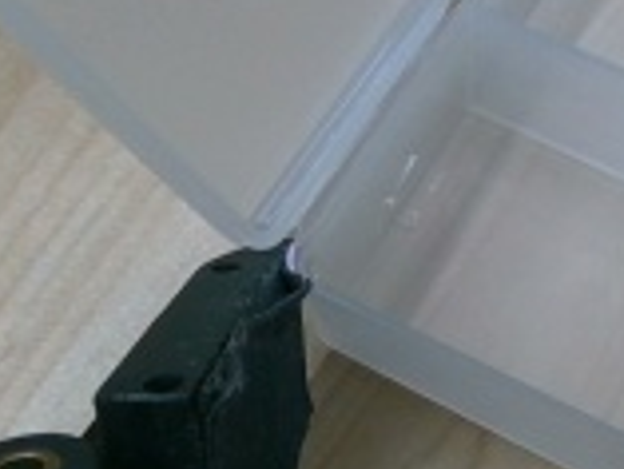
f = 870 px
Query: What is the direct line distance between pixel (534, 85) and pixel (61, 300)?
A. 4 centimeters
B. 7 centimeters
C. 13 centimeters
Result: B
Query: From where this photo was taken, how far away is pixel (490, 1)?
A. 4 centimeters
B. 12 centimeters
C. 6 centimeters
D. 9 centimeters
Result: B
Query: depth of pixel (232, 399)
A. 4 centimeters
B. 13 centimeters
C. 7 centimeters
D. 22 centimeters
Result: C
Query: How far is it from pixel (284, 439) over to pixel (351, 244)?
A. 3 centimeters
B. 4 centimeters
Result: A
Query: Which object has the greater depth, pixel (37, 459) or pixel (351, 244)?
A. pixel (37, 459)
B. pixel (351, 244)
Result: B
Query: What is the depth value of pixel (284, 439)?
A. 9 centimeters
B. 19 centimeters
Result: A
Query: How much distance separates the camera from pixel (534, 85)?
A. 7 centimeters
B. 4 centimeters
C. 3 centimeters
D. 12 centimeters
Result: D
